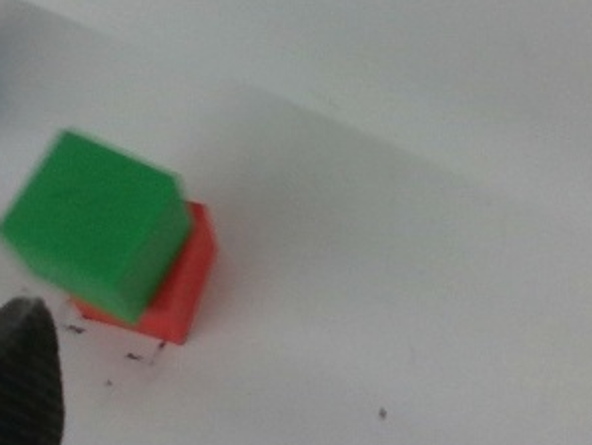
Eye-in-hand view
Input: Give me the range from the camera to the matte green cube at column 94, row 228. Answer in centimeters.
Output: That's 33.3 cm.
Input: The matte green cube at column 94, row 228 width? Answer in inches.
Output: It's about 2.6 in across.
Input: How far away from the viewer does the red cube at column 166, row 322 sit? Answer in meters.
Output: Looks like 0.389 m.
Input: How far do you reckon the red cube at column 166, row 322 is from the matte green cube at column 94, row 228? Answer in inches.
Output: Around 3.0 in, point to point.
